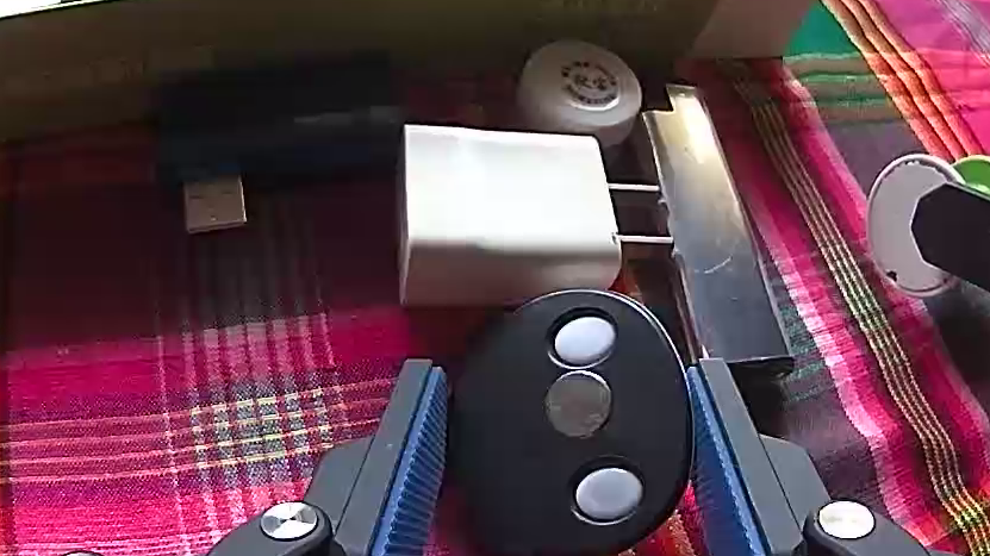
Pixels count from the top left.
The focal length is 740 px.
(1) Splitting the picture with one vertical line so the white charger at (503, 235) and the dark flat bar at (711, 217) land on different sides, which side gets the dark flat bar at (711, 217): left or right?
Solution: Right.
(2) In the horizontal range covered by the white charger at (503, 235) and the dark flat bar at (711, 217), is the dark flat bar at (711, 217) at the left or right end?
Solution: Right.
